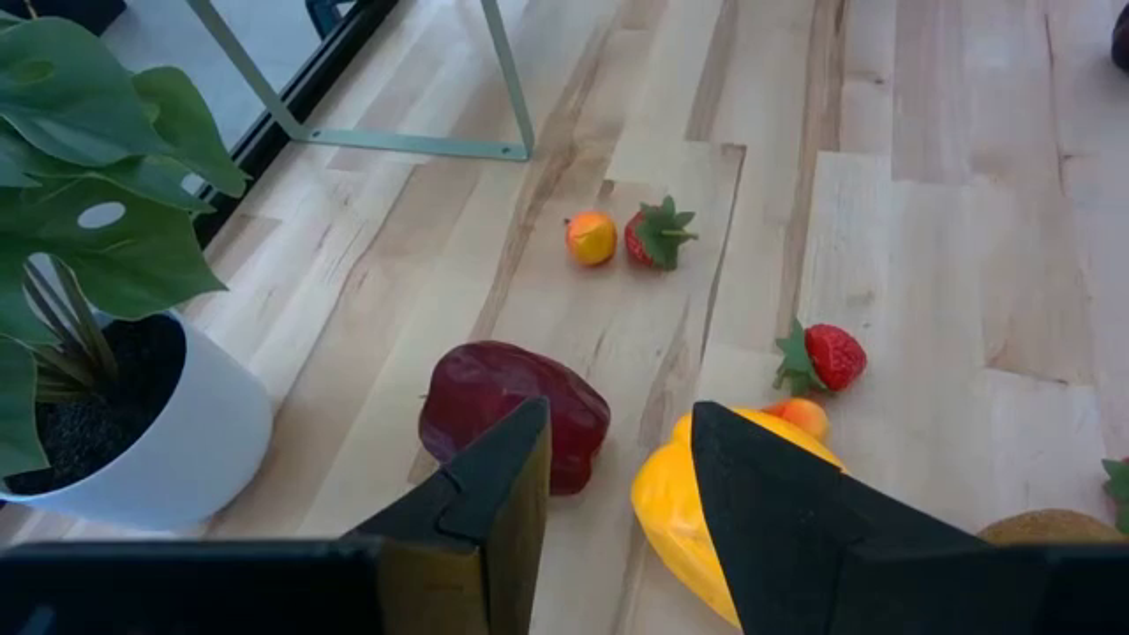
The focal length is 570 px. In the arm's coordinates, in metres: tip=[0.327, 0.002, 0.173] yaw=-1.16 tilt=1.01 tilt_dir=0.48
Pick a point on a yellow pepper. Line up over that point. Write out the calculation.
Yellow pepper: pixel (664, 491)
Going straight down, the gripper lands at: (640, 605)
Gap right in the image ≈ 0.012 m
Gap up in the image ≈ 0.027 m
Image right, in the arm's axes = (cos(yaw), sin(yaw)) = (cos(-1.16), sin(-1.16)) = (0.399, -0.917)
Image up, in the arm's axes = (-sin(yaw), cos(yaw)) = (0.917, 0.399)
Move = gap right × image right + gap up × image up = 0.012 × (0.399, -0.917) + 0.027 × (0.917, 0.399) = (0.030, 0.000) m
New position = tip + move = (0.327, 0.002) + (0.030, 0.000) = (0.357, 0.002) m
Length of the move = √(0.030² + 0.000²) = 0.030 m
Lined up before moving (within 0.02 m)? 0.030 ≥ 0.02, so no
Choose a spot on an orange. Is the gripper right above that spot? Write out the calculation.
Orange: pixel (590, 237)
Going straight down, the gripper lands at: (640, 605)
Gap right in the image ≈ -0.014 m
Gap up in the image ≈ 0.185 m
Image right, in the arm's axes = (cos(yaw), sin(yaw)) = (cos(-1.16), sin(-1.16)) = (0.399, -0.917)
Image up, in the arm's axes = (-sin(yaw), cos(yaw)) = (0.917, 0.399)
Move = gap right × image right + gap up × image up = -0.014 × (0.399, -0.917) + 0.185 × (0.917, 0.399) = (0.164, 0.087) m
New position = tip + move = (0.327, 0.002) + (0.164, 0.087) = (0.491, 0.089) m
Length of the move = √(0.164² + 0.087²) = 0.186 m
Lined up (within 0.02 m)? 0.186 ≥ 0.02, so no
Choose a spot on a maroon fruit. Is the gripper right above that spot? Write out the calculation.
Maroon fruit: pixel (487, 376)
Going straight down, the gripper lands at: (640, 605)
Gap right in the image ≈ -0.058 m
Gap up in the image ≈ 0.079 m
Image right, in the arm's axes = (cos(yaw), sin(yaw)) = (cos(-1.16), sin(-1.16)) = (0.399, -0.917)
Image up, in the arm's axes = (-sin(yaw), cos(yaw)) = (0.917, 0.399)
Move = gap right × image right + gap up × image up = -0.058 × (0.399, -0.917) + 0.079 × (0.917, 0.399) = (0.049, 0.085) m
New position = tip + move = (0.327, 0.002) + (0.049, 0.085) = (0.376, 0.087) m
Length of the move = √(0.049² + 0.085²) = 0.098 m
Lined up (within 0.02 m)? 0.098 ≥ 0.02, so no
